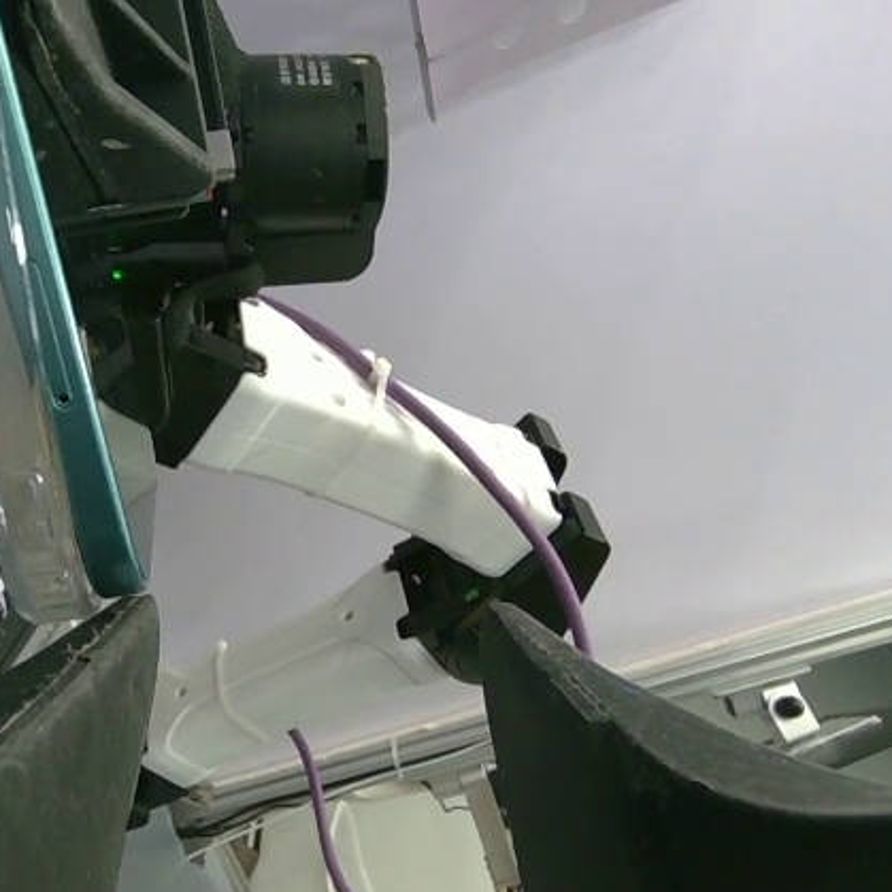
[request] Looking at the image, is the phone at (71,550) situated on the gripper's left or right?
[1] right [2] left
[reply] 2
